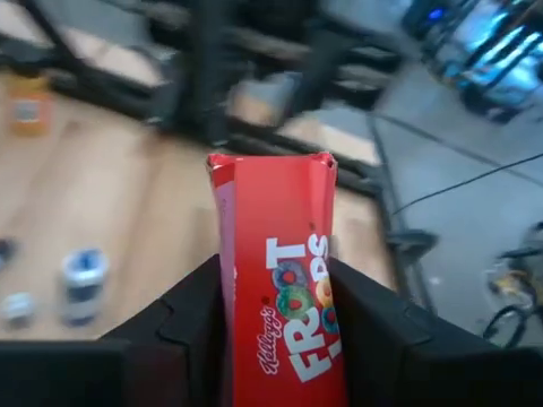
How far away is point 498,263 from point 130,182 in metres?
2.602

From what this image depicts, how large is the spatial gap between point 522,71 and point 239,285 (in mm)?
5005

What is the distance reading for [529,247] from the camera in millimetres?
2742

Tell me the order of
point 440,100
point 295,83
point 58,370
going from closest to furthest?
point 58,370
point 295,83
point 440,100

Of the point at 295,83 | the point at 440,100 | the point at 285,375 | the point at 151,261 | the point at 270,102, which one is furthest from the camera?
the point at 440,100

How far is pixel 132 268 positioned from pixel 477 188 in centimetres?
314.4

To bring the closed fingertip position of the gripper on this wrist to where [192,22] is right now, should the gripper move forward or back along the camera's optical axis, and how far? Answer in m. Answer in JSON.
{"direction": "forward", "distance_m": 0.126}

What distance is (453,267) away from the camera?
87.56 inches

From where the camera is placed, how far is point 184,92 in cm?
56.7

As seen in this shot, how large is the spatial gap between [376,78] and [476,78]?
15.125ft

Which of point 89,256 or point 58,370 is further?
point 89,256

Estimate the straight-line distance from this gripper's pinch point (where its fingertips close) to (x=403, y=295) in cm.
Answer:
50.8

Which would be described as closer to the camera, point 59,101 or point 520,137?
point 59,101

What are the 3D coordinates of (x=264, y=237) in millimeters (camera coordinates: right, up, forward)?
(-2, -7, 79)

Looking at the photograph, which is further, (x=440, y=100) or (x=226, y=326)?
(x=440, y=100)

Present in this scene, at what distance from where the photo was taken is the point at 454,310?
1990mm

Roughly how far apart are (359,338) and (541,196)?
13.408ft

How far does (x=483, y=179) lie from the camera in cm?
313.6

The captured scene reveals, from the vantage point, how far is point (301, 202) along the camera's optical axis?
0.083m

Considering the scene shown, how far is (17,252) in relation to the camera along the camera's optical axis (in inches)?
14.14

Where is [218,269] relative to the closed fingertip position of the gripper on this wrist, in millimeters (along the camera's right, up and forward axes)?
(-16, 3, -18)

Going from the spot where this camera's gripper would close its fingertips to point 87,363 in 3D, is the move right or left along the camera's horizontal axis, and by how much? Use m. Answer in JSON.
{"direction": "left", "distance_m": 0.020}

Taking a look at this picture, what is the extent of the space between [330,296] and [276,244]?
0.017 metres

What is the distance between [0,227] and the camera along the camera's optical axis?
1.204 feet

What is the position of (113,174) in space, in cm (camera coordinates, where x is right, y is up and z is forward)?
(-21.0, 3.8, 47.4)

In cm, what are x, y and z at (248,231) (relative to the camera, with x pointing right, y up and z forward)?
(-0.5, -0.6, 7.9)

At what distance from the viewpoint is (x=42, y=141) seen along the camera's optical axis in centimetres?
45.4
